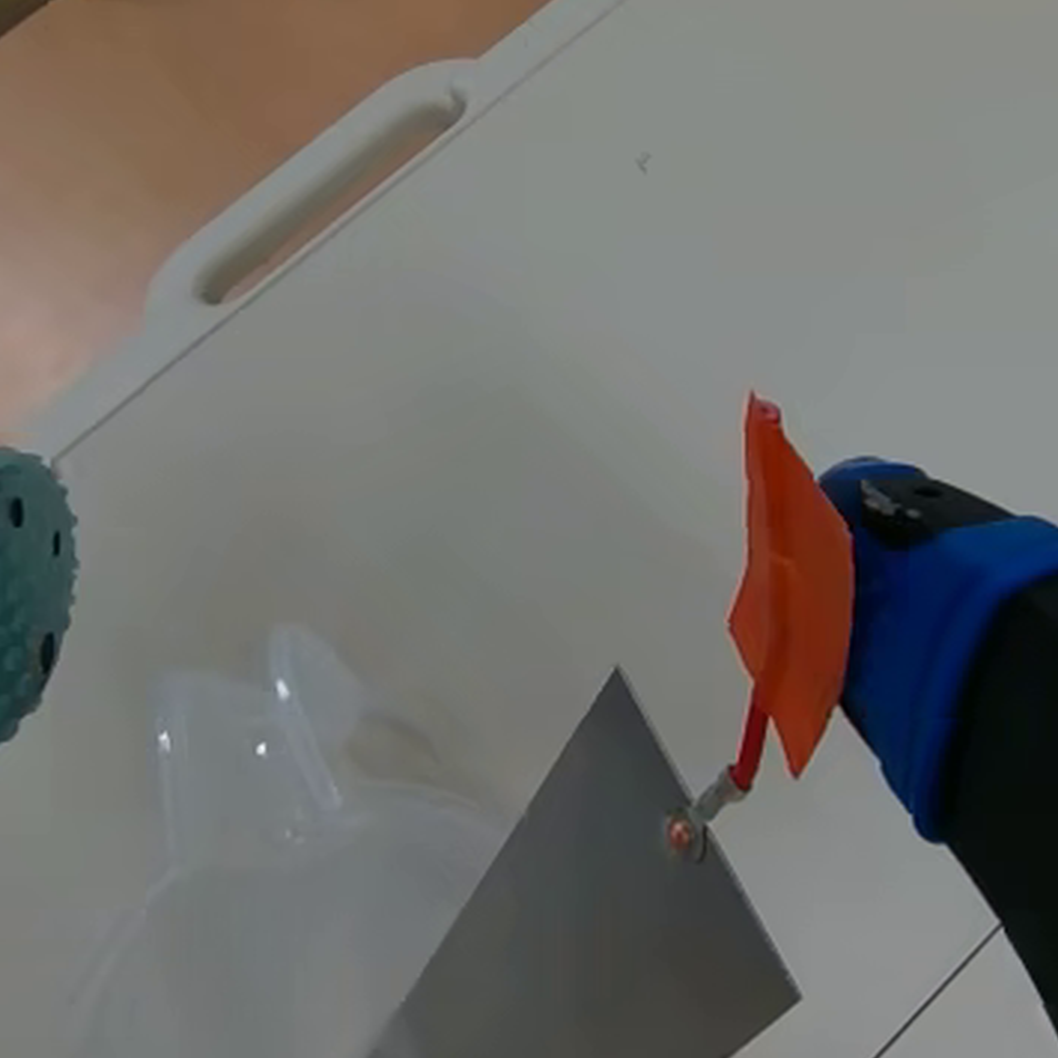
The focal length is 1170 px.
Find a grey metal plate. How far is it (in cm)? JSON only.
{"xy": [603, 970], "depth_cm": 16.2}
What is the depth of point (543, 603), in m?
0.305
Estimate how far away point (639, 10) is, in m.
0.384
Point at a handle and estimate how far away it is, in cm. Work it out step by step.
Location: (418, 105)
Opposite edges: (155, 320), (471, 67)
Apparent span = sqrt((471 - 155)^2 + (320 - 67)^2) = 405 px
Real span: about 13.1 cm
Depth = focal length * real span / apparent span = 1170 * 13.1 / 405 = 37.8 cm
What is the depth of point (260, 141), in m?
0.683
